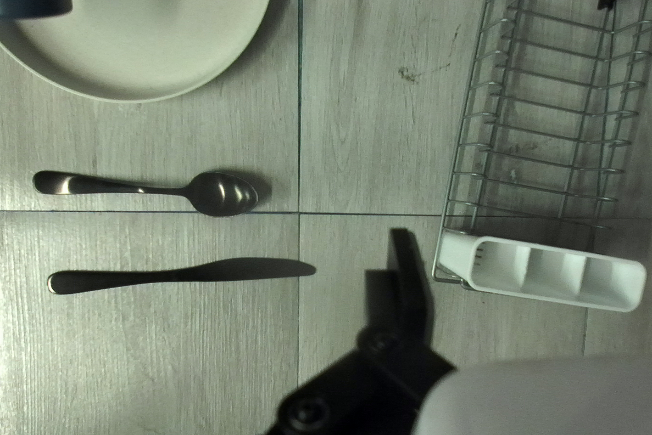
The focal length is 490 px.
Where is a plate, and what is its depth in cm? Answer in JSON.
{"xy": [126, 50], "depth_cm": 42.9}
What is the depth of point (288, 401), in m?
0.099
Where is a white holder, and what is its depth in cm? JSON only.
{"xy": [512, 268], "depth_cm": 41.0}
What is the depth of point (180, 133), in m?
0.444
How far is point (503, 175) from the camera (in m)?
0.489
